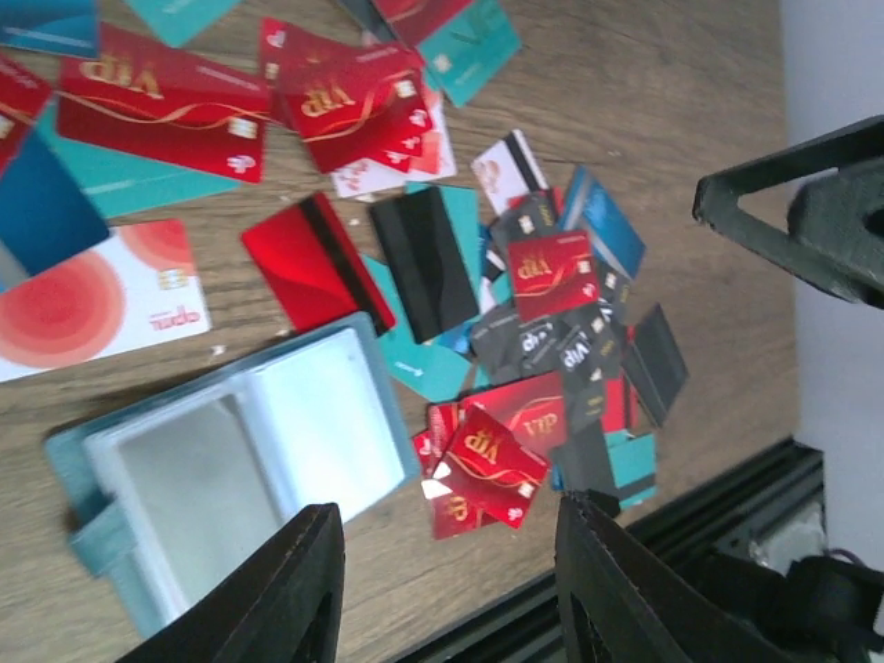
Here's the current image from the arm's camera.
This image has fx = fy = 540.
The red card near <152, 100> sits, compared with the thin credit card near <301, 249>, to the left in the photo.
Carrying the red card near <152, 100> to the black VIP card near <412, 224> means a horizontal move to the right in the frame.
The way the black VIP card near <412, 224> must go, vertically in the frame, to land at the red card near <152, 100> is up.
In image terms, the vertical direction the red card near <152, 100> must move to reach the thin credit card near <301, 249> is down.
